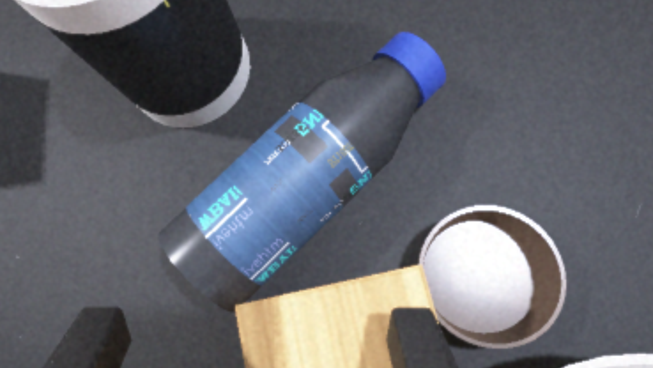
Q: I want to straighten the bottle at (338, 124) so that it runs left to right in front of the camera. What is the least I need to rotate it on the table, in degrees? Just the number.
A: 45
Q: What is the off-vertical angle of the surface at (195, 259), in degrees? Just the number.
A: 84
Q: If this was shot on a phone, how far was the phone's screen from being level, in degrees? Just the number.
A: 15
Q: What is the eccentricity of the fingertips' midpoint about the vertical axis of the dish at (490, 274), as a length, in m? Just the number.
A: 0.081
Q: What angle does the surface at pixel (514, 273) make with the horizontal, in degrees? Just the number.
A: 0
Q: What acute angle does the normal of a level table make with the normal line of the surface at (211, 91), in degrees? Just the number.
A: 90
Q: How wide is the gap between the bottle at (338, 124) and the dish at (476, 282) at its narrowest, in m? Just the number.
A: 0.032
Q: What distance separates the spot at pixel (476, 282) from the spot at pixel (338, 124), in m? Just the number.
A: 0.090
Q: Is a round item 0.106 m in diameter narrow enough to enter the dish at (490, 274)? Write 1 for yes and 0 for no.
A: 0
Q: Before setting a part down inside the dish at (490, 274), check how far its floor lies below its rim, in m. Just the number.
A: 0.015
